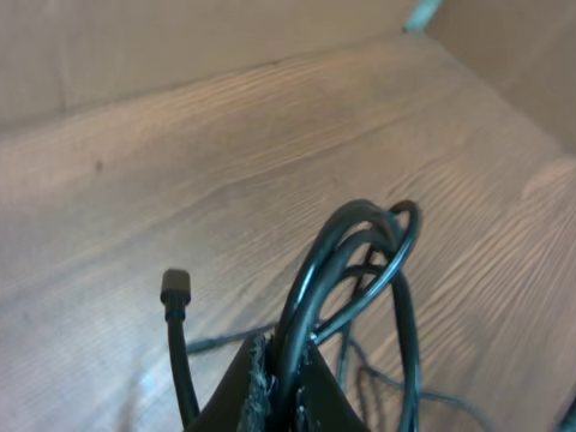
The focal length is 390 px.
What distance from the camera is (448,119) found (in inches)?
25.52

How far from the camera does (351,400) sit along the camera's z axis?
32.5cm

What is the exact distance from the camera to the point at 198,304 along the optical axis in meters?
0.33

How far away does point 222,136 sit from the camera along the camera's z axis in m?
0.45

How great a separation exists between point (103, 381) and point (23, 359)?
0.06 m

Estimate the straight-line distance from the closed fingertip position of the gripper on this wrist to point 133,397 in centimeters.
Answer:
22.9

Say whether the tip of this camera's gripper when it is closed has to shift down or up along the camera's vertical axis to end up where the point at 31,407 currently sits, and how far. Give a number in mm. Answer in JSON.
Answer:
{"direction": "down", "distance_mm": 91}

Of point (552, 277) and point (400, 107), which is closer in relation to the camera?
point (552, 277)

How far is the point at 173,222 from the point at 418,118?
432 mm

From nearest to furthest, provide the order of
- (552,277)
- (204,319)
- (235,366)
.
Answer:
(235,366), (204,319), (552,277)

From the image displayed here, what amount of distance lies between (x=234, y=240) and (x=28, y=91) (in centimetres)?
23.4

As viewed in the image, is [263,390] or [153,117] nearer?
[263,390]

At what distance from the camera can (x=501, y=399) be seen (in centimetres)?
37.3

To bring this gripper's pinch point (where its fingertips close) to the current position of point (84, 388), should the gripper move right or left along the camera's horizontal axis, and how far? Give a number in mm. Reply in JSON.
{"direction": "left", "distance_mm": 139}

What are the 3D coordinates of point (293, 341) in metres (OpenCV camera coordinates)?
(0.001, 0.027, 0.084)

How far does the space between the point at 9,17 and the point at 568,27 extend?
0.80 meters

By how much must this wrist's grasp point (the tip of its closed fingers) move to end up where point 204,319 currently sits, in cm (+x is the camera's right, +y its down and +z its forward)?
(-6.8, 5.2, 22.7)

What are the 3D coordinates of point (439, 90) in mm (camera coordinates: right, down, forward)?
(270, -224, 695)

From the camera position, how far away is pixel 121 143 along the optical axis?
1.301 ft

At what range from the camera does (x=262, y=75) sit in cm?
54.4

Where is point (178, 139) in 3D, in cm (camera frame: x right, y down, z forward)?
(-12.0, -8.3, 42.5)

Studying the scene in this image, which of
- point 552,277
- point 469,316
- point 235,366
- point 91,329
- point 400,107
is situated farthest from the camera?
point 400,107

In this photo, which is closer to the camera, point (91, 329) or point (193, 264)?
point (91, 329)

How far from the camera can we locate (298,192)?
0.44 metres

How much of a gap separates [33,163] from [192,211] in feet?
0.49

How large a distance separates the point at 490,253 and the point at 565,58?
17.32 inches

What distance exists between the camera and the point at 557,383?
0.41 m
